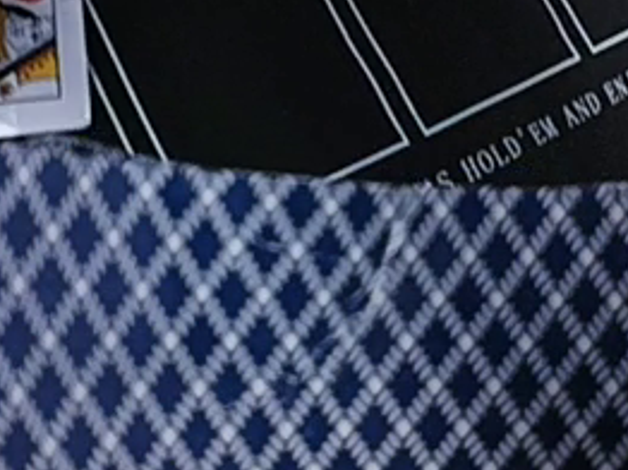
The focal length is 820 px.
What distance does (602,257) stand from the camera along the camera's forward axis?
5.7 cm

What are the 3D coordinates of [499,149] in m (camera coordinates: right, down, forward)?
(0.060, -0.027, 0.256)

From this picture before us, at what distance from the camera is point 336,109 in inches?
9.61

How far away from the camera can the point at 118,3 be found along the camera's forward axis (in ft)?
0.77

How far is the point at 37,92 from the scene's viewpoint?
0.716 feet

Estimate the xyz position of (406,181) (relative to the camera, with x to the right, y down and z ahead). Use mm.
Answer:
(28, -16, 244)

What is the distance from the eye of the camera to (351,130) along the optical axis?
24.4 centimetres

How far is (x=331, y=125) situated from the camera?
9.54 inches

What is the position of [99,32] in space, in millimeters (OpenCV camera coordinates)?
(-64, -59, 230)

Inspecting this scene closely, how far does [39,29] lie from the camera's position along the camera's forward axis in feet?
0.73

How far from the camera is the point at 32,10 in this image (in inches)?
8.73

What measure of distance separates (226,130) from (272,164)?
0.02 m

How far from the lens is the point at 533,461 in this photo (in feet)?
0.18

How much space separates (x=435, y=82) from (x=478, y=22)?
2.9cm
